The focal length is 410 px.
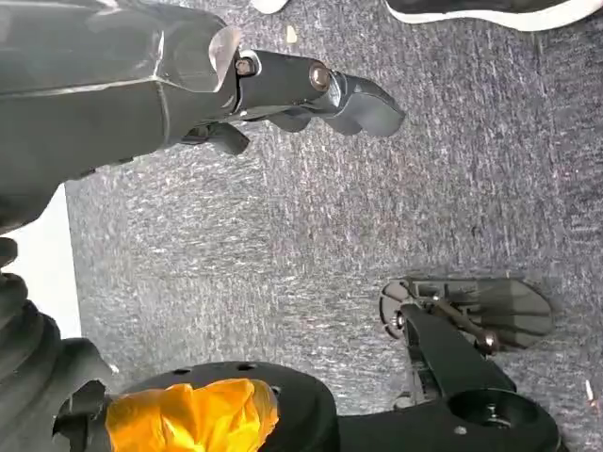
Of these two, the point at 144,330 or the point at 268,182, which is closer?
the point at 268,182

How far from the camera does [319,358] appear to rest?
2.415 feet

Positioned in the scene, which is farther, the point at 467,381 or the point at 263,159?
the point at 263,159

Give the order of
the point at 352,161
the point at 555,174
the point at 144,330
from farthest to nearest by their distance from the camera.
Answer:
the point at 144,330 > the point at 352,161 > the point at 555,174

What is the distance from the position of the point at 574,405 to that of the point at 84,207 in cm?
124.5

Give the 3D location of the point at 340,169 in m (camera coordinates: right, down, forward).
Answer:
(0.065, -0.094, 0.682)

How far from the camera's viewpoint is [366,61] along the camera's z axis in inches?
25.29

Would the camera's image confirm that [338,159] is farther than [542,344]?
Yes

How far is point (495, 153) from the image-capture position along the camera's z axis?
543 mm

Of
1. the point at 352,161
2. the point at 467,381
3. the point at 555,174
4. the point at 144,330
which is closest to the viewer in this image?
the point at 467,381

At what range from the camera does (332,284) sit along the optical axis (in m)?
0.709

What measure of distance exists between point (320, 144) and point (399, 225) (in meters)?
0.199

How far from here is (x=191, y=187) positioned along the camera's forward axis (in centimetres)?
90.8

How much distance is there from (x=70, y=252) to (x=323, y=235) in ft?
3.122

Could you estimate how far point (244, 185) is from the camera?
814 mm

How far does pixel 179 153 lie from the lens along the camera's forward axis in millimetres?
922

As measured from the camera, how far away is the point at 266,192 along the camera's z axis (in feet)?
2.564

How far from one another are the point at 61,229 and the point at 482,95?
4.044ft

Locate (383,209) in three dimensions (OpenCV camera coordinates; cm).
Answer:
(13.0, -2.6, 64.3)

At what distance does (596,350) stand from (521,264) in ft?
0.434

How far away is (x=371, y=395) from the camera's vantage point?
681 millimetres

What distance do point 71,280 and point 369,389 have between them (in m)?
1.035

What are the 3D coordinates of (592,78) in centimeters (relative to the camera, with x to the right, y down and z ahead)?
(34.4, -17.5, 47.6)
